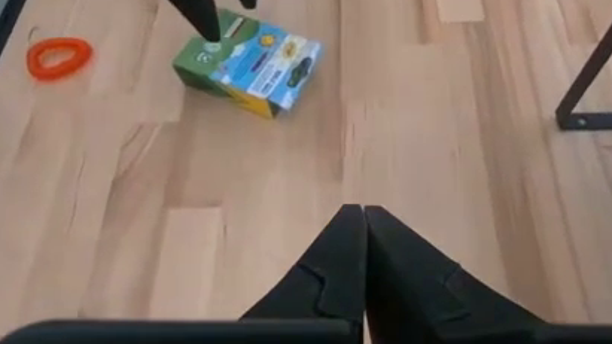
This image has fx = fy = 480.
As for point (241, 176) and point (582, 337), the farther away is point (241, 176).
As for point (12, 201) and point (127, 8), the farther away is point (127, 8).
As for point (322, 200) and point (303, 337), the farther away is point (322, 200).
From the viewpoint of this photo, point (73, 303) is 354 mm away.
